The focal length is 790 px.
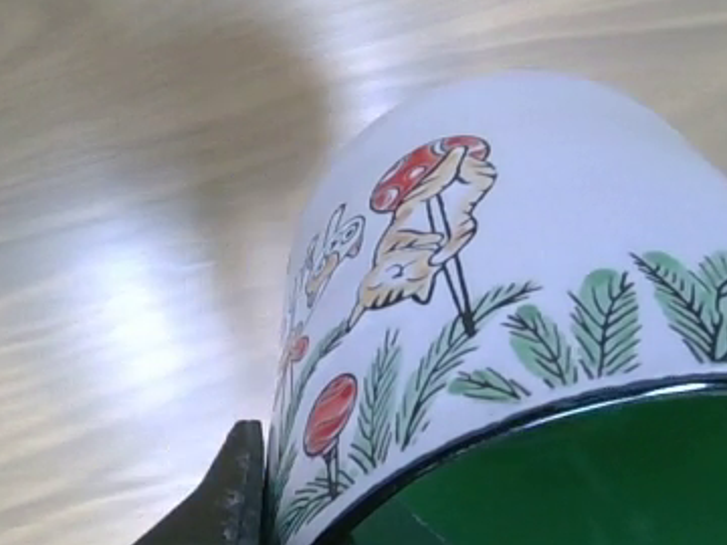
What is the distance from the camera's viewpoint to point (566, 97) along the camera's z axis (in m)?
0.139

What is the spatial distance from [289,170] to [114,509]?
0.144 m

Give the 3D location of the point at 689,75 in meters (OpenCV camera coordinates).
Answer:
(0.125, -0.075, 0.319)

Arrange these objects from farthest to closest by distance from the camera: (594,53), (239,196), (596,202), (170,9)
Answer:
(594,53) > (239,196) > (170,9) > (596,202)

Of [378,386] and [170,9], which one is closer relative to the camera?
[378,386]

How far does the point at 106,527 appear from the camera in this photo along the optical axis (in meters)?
0.289

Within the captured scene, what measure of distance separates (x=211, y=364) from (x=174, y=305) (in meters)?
0.027

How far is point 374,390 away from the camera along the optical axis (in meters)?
0.095

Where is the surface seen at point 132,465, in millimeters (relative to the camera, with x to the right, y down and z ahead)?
(-87, 72, 285)

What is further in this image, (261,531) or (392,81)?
(392,81)

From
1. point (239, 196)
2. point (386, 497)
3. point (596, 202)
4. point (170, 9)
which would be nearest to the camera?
point (386, 497)

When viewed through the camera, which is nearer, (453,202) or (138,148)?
(453,202)

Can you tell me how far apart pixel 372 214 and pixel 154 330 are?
16.4 centimetres

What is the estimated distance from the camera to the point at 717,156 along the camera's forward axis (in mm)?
338

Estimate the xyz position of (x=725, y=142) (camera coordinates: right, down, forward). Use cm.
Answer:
(14.7, -5.3, 33.7)

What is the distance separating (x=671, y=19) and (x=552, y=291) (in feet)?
0.831

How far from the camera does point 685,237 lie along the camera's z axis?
3.85 inches

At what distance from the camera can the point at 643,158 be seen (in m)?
0.119

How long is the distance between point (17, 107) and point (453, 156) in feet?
0.525

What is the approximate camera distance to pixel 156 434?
28.4 cm

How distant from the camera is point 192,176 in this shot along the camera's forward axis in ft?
0.847

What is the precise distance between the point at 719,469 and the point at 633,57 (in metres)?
0.207

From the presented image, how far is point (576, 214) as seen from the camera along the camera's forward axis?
0.339 feet
